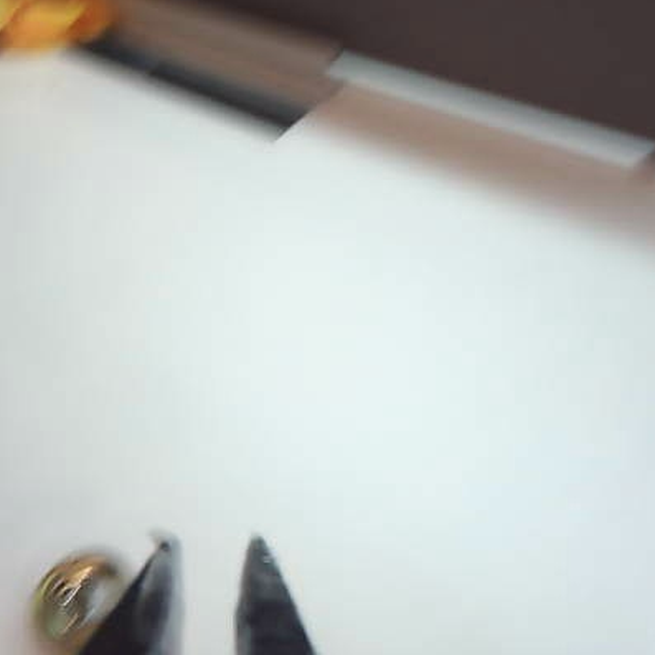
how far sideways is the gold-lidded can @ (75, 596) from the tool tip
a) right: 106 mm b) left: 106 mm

b)

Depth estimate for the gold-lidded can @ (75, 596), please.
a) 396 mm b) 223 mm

a)

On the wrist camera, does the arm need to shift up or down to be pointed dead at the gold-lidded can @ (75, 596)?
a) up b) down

b)

